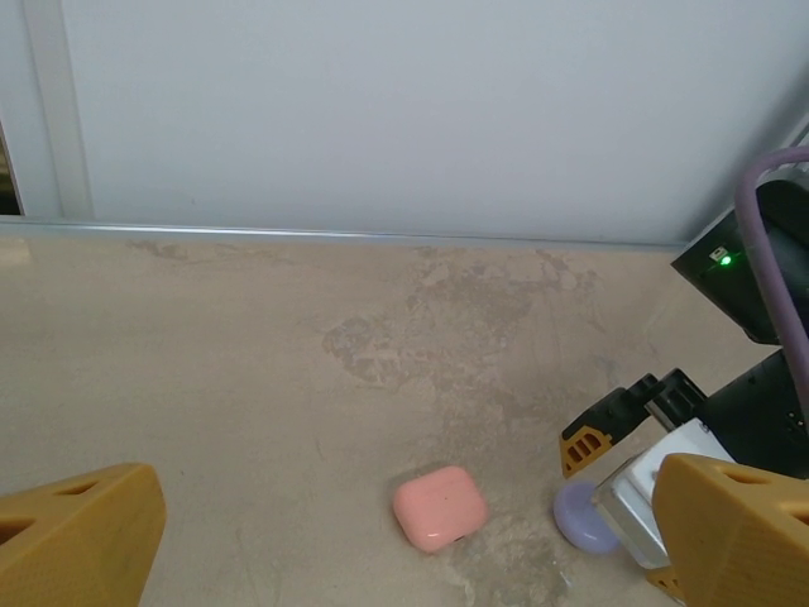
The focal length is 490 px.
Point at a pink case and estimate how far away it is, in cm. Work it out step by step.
Pixel: (439, 507)
Edge pixels: (423, 476), (456, 540)
Size in the image = sqrt((456 - 423)**2 + (540 - 476)**2) = 72 px
Physical size ~ 4.3 cm
Distance = focal length * physical size / size in the image = 490 * 4.3 / 72 = 29.3 cm
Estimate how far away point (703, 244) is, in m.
0.244
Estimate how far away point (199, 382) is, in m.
0.360
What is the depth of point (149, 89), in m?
0.473
